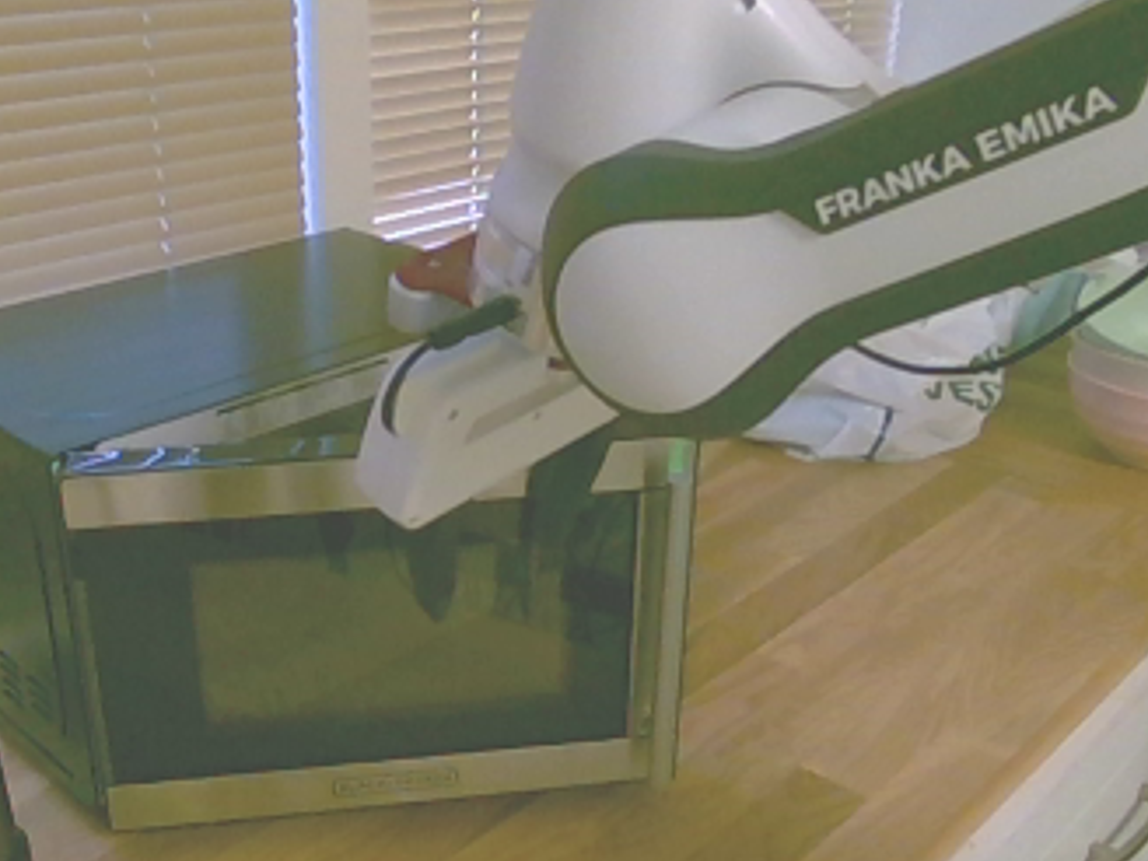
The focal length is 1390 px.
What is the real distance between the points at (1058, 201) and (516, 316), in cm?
25.0
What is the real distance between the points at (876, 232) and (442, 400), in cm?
21.3
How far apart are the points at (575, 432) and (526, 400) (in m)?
0.056
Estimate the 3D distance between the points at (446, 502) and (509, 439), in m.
0.040
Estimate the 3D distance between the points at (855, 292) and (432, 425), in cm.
20.7
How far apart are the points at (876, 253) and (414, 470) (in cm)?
23.5
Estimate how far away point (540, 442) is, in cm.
64.1
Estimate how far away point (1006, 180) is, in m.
0.369
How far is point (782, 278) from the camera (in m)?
0.409
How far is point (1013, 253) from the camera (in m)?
0.375
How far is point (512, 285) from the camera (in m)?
0.572
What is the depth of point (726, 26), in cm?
48.9
